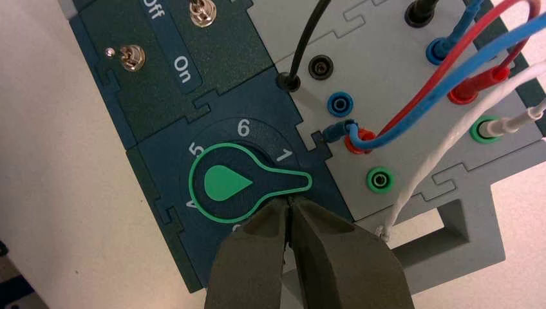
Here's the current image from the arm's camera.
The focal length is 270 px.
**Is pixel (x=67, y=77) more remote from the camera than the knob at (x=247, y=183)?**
yes

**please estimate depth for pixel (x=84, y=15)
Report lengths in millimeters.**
Around 182 millimeters.

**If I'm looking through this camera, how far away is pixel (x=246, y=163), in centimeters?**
Roughly 14.3 centimeters from the viewpoint.

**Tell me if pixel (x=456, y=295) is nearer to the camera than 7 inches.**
no

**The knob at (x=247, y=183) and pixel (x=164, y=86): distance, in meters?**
Somewhere around 0.085 meters.

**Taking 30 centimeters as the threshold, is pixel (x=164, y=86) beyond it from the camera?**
no

